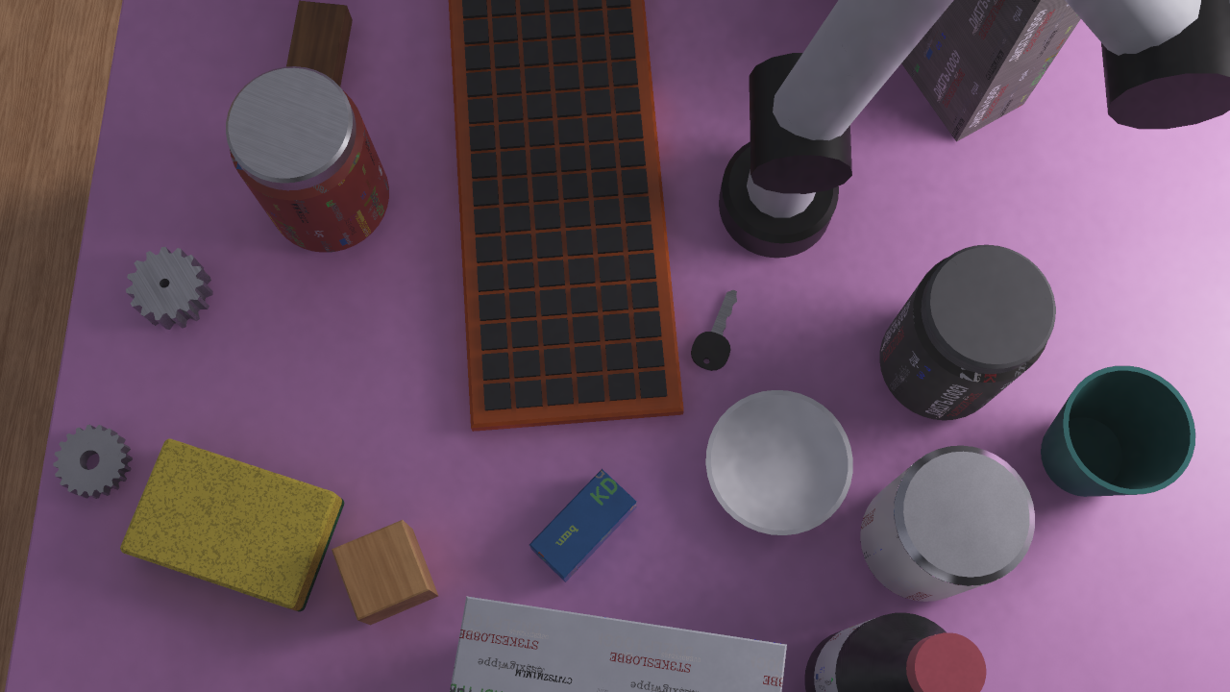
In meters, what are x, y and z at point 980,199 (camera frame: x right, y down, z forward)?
(0.236, -0.095, 0.863)

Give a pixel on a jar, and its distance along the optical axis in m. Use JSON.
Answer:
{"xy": [968, 332], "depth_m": 0.712}

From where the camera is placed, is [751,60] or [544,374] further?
[751,60]

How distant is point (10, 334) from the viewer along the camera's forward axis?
5.775ft

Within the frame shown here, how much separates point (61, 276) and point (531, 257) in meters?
1.170

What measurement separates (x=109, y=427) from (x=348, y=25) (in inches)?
11.91

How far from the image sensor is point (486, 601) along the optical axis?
59.4 centimetres

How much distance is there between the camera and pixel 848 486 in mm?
791

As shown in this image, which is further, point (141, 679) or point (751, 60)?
point (751, 60)

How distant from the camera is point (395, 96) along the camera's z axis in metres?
0.883

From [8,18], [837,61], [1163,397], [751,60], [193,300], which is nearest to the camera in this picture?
[837,61]

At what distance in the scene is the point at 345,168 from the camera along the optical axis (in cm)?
76.4

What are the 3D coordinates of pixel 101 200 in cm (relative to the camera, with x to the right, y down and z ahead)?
(-33.2, -9.4, 86.4)

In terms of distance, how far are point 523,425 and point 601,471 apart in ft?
0.196

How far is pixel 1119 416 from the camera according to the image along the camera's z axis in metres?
0.802

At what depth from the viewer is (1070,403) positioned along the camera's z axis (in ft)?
2.454

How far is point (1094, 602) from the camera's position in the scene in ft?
2.608

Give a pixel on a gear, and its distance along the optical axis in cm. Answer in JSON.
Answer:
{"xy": [79, 457], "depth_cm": 80.8}

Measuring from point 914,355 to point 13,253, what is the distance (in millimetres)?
1431
